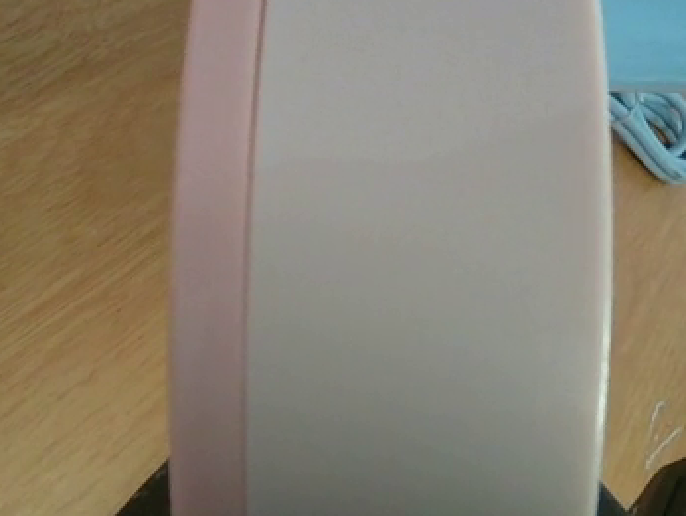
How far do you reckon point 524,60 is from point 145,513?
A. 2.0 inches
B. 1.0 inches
A.
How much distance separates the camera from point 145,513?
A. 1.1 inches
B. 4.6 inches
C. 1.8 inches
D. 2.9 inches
D.
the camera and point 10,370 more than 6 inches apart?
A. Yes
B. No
A.
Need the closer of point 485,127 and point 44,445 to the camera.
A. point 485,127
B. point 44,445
A.
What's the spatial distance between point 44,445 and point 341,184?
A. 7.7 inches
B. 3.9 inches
A.
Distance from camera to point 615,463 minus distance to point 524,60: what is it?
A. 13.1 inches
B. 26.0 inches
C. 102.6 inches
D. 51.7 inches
A.
